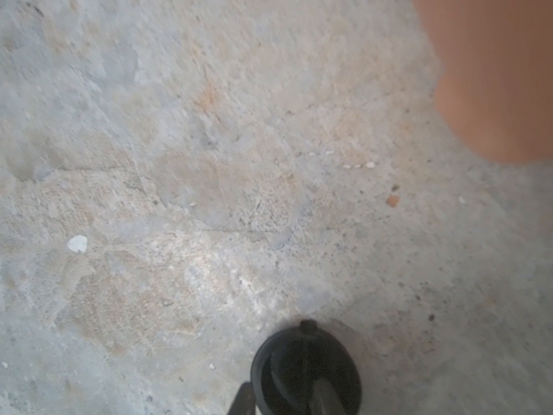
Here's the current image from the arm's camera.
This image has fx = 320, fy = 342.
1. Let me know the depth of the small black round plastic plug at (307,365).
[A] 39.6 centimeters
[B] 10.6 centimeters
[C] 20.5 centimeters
[B] 10.6 centimeters
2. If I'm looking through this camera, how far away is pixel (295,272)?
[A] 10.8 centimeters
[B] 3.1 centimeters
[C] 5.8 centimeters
[A] 10.8 centimeters
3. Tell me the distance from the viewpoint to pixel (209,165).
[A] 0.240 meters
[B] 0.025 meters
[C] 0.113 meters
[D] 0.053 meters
[C] 0.113 meters
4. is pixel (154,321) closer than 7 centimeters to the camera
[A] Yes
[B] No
[B] No
